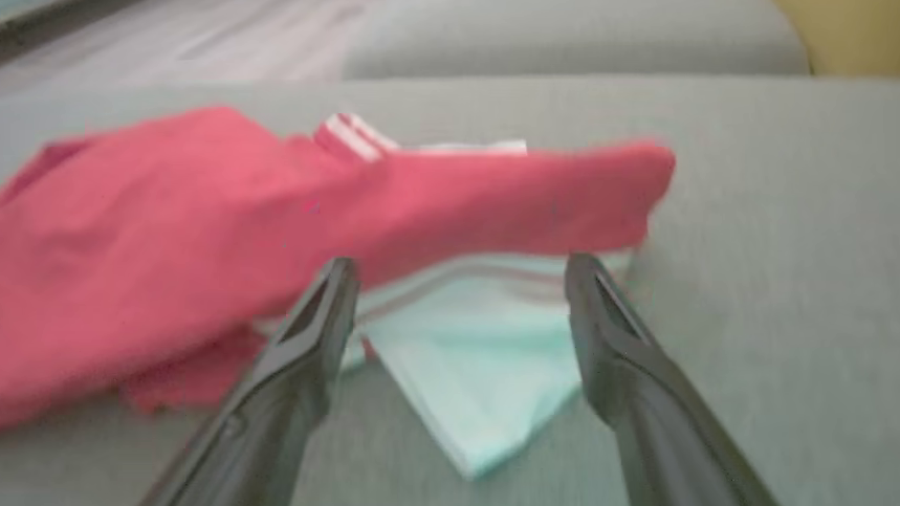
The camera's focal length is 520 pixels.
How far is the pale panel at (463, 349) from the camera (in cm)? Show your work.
True span: about 6.9 cm
Edge pixels: (413, 407), (545, 257)
Span in pixels = sqrt((545 - 413)^2 + (407 - 257)^2) = 200 px
Depth = focal length * true span / span in pixels = 520 * 6.9 / 200 = 17.9 cm
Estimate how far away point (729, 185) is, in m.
0.257
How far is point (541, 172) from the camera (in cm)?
17.3
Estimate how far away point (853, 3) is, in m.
0.519
